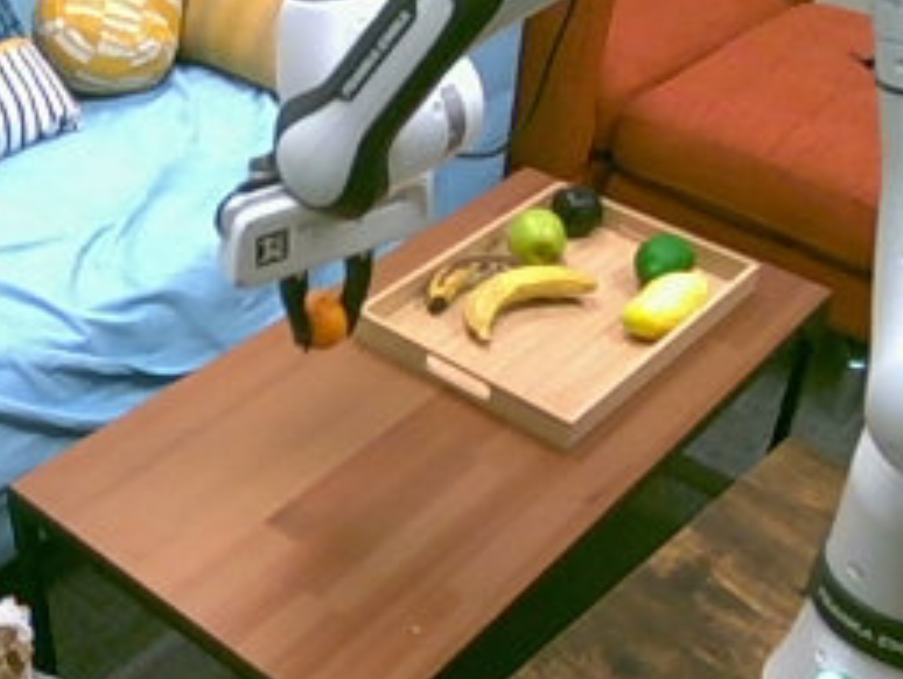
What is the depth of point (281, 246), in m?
1.175
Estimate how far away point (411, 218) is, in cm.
123.4
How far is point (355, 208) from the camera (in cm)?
100.5
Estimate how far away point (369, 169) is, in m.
0.980
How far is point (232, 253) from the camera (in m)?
1.155
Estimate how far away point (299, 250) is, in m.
1.187
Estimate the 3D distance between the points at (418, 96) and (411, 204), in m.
0.293
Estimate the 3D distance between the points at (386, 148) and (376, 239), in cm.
26.1
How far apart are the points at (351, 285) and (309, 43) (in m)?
0.261
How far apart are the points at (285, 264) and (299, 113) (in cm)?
21.1
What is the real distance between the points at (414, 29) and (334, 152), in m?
0.111
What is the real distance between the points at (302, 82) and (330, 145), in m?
0.121
